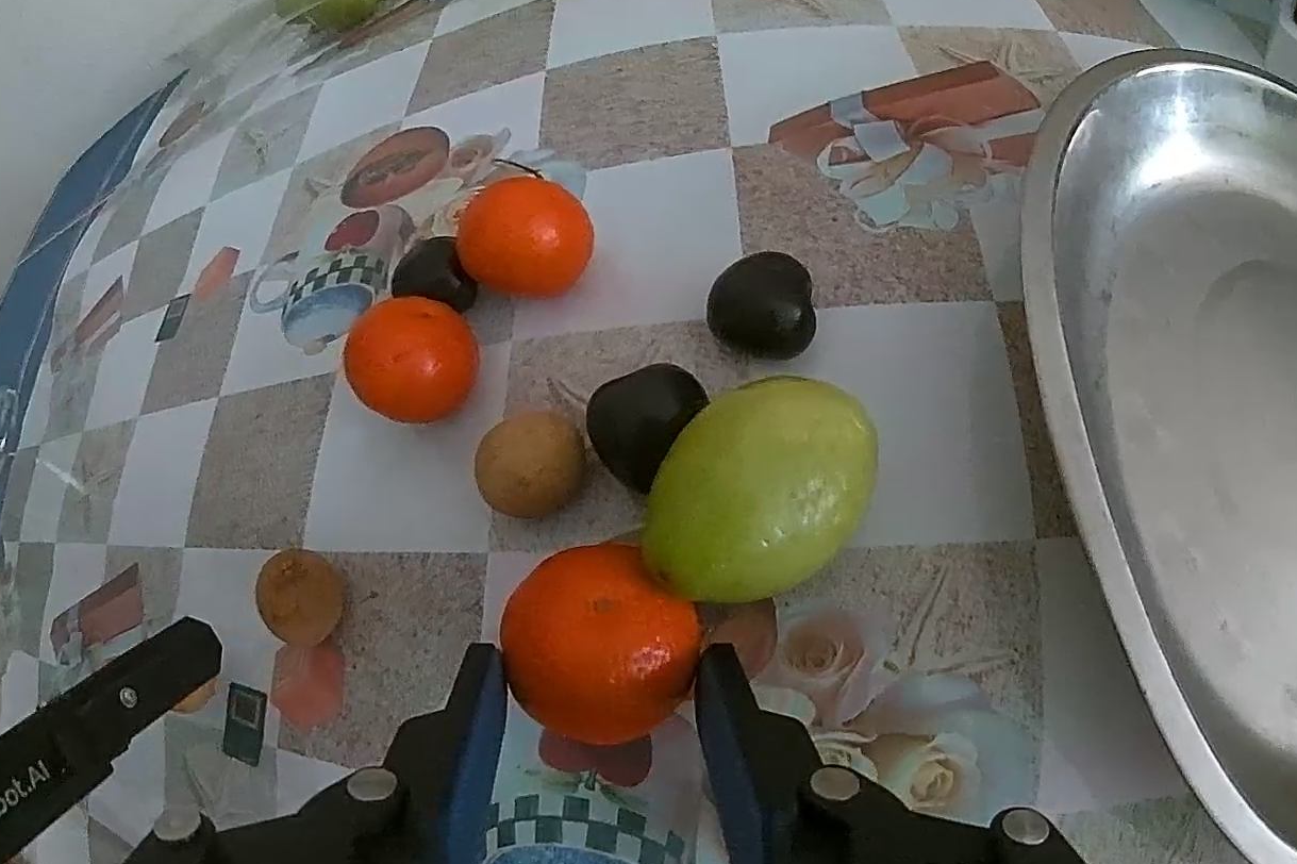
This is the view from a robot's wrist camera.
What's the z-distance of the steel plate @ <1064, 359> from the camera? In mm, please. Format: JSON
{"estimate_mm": 98}
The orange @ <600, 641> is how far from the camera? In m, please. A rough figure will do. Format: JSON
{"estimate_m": 0.11}
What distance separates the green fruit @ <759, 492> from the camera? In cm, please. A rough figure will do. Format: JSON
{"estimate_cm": 11}
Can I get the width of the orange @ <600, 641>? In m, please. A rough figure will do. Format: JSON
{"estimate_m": 0.04}
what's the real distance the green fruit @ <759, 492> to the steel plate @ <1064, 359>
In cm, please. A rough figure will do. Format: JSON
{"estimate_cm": 7}
